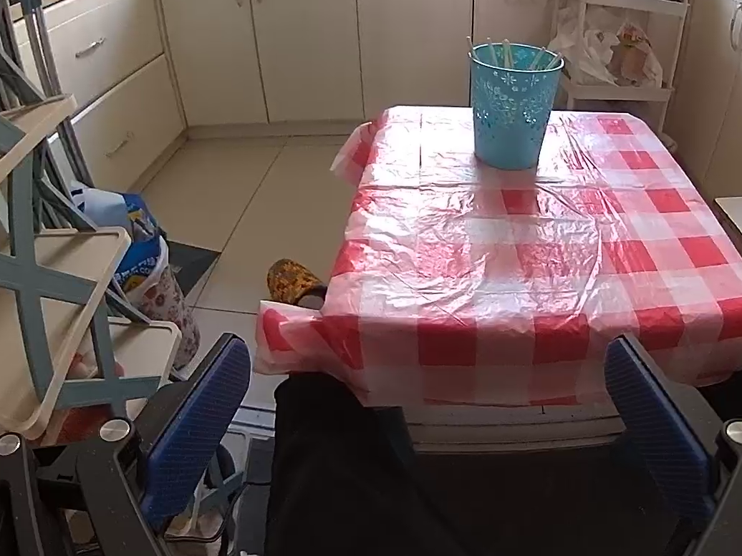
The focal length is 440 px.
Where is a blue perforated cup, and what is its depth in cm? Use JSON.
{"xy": [514, 107], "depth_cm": 57.0}
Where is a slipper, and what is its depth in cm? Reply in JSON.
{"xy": [296, 283], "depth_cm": 93.9}
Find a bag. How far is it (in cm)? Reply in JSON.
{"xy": [142, 243], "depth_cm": 65.4}
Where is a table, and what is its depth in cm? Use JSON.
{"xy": [543, 265], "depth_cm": 47.3}
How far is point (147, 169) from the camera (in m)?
1.349
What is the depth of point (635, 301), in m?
0.422
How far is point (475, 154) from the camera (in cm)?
66.9
